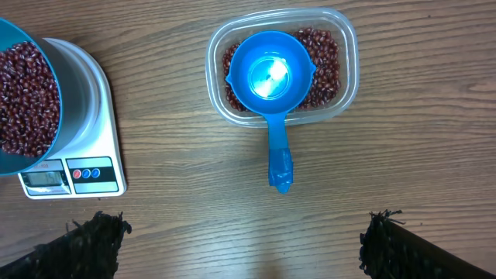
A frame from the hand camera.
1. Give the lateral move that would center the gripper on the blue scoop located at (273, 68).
right: 3.1 cm
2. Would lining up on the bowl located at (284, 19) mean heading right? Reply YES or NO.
YES
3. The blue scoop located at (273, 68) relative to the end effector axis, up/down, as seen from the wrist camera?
up: 2.3 cm
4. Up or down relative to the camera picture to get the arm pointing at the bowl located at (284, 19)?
up
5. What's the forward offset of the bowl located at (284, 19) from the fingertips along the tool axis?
21.7 cm
